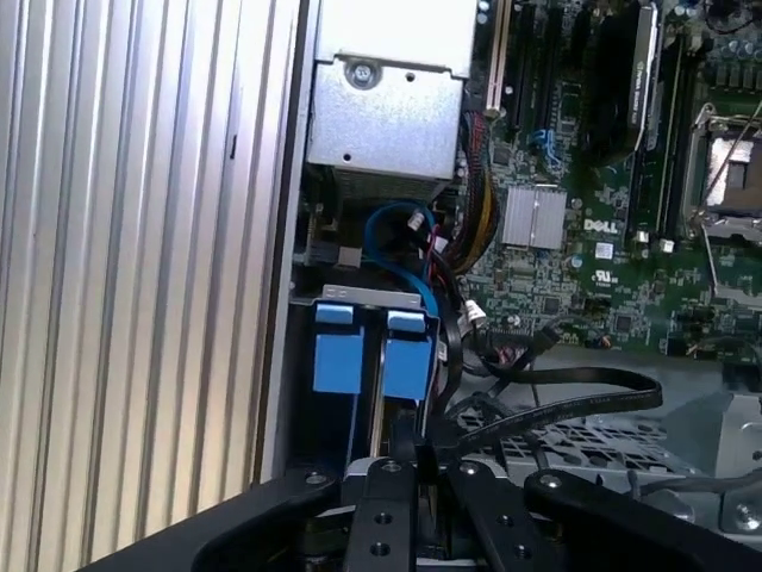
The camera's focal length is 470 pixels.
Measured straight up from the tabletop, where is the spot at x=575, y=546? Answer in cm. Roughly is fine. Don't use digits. Twenty-eight centimetres
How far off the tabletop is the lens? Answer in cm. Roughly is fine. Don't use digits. Thirty-seven centimetres
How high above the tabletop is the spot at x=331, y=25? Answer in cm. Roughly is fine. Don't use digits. Seventeen centimetres
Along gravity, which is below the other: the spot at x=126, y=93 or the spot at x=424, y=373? The spot at x=126, y=93
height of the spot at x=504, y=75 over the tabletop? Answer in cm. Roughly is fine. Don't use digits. Four centimetres
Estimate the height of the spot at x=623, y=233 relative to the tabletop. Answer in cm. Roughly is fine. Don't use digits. Three centimetres
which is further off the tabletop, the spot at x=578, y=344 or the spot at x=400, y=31 The spot at x=400, y=31
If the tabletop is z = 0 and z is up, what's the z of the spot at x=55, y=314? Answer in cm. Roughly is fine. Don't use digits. Zero centimetres
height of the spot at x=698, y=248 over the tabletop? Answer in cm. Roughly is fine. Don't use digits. Three centimetres
